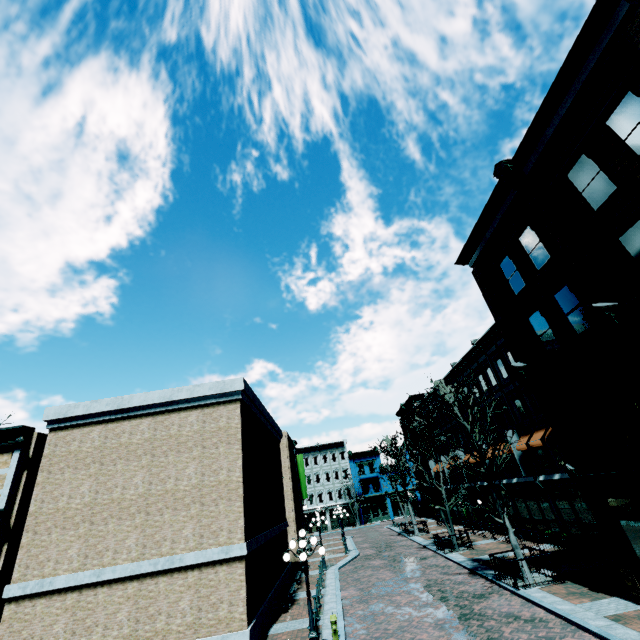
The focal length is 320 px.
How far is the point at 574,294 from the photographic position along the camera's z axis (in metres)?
11.5

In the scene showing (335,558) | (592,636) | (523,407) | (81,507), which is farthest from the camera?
(335,558)

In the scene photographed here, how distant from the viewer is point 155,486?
1407cm

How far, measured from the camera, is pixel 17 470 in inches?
571

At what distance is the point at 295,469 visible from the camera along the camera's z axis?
39.6 m

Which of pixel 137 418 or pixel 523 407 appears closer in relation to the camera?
pixel 137 418

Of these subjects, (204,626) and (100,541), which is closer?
(204,626)

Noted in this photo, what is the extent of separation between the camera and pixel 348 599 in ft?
54.6

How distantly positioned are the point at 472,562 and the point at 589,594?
809cm

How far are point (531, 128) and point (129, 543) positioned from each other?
22318 mm

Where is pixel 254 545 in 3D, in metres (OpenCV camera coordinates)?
(-2.89, 9.94, 14.10)

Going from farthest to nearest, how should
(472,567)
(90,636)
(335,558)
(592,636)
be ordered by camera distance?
(335,558), (472,567), (90,636), (592,636)

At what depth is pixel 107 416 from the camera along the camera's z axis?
15.5m

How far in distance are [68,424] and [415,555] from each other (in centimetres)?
2470

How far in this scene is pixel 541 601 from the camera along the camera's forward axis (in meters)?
12.0

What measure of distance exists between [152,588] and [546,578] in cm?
1608

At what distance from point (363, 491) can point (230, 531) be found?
1903 inches

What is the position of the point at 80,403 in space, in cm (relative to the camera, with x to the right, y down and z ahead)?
(-1176, 410, 1572)

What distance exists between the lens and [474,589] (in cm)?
1493

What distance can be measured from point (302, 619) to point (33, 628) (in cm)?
1039

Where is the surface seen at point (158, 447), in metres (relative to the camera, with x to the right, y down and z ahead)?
(-7.50, 5.92, 14.86)

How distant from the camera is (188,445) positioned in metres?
14.9

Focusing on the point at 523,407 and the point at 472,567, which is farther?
the point at 523,407
